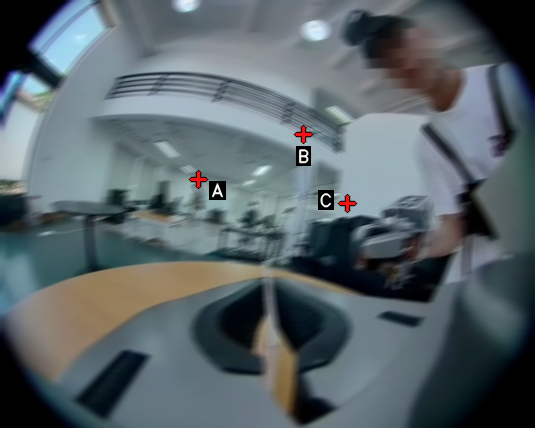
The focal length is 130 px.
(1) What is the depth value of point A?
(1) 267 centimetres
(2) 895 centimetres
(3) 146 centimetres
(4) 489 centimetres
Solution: (4)
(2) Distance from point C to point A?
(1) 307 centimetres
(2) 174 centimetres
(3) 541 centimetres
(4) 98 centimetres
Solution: (3)
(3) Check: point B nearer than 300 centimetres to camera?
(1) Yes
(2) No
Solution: (1)
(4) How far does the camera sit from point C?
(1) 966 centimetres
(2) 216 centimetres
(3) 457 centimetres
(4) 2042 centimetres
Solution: (2)
